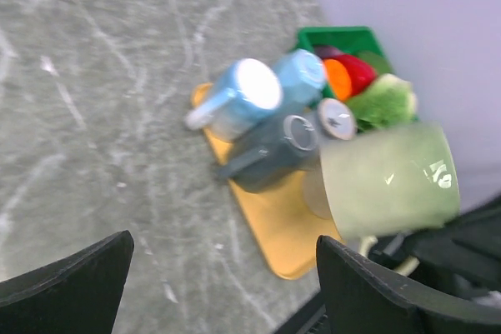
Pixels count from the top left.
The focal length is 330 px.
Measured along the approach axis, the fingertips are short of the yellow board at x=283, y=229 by 7.7 inches.
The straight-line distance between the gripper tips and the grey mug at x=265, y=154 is 10.3 inches.
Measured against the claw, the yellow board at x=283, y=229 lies right.
